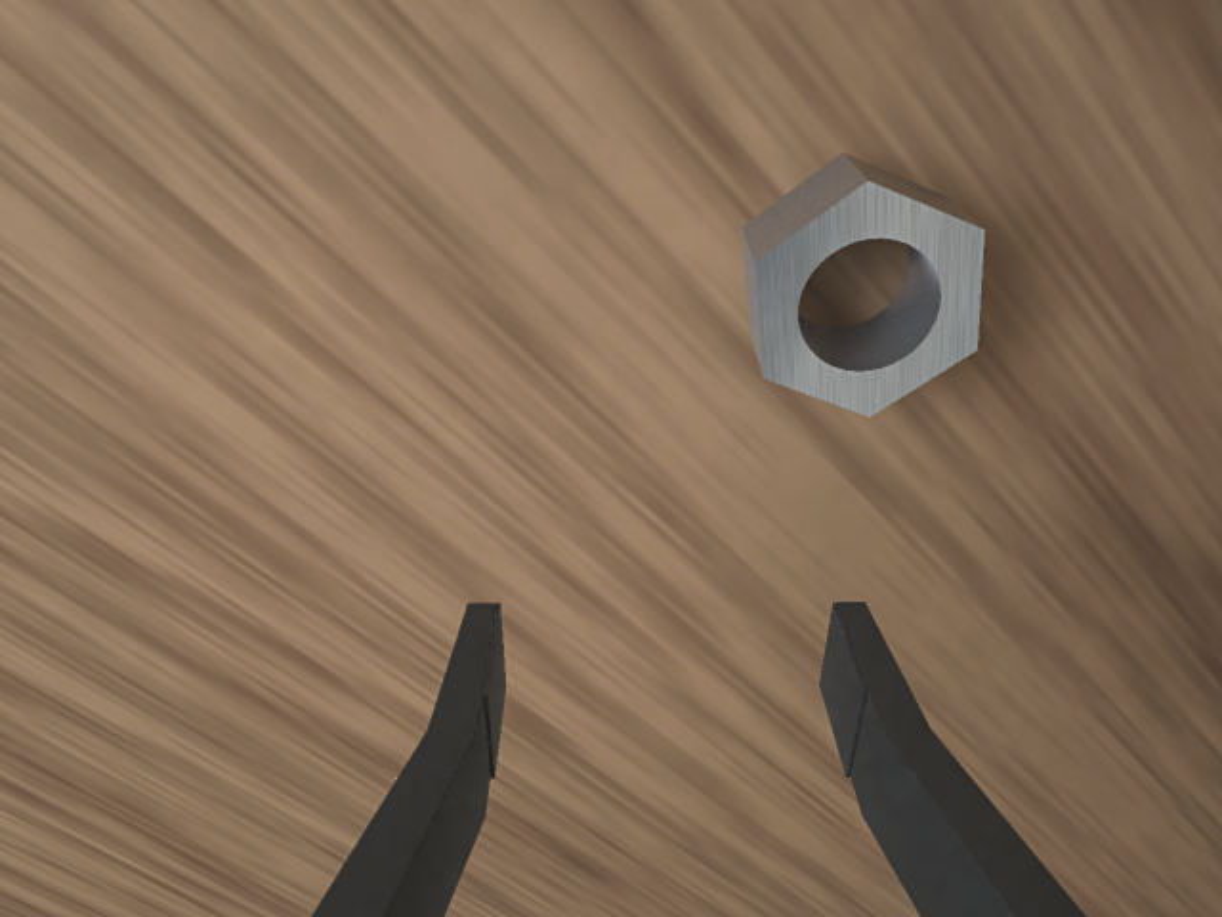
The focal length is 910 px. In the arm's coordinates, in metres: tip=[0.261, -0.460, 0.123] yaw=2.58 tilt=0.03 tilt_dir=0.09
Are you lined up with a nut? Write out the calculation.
Nut: pixel (890, 337)
Going straight down, the gripper lands at: (652, 428)
Error right in the image ≈ 0.044 m
Error up in the image ≈ 0.026 m
Image right, in the arm's axes = (cos(yaw), sin(yaw)) = (cos(2.58), sin(2.58)) = (-0.846, 0.533)
Image up, in the arm's axes = (-sin(yaw), cos(yaw)) = (-0.533, -0.846)
Move = error right × image right + error up × image up = 0.044 × (-0.846, 0.533) + 0.026 × (-0.533, -0.846) = (-0.051, 0.001) m
Target = tip + move = (0.261, -0.460) + (-0.051, 0.001) = (0.210, -0.459) m
Length of the move = √((-0.051)² + 0.001²) = 0.051 m
Lined up (within 0.02 m)? 0.051 ≥ 0.02, so no
